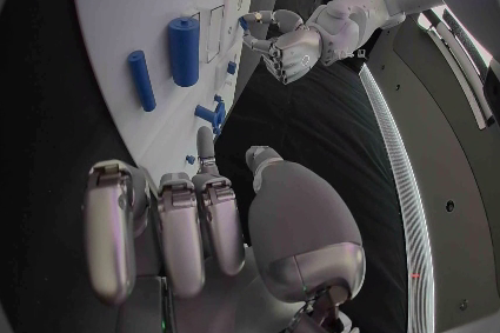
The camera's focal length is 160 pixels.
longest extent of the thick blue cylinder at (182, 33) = 2.4 inches
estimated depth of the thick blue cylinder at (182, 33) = 5.1 inches
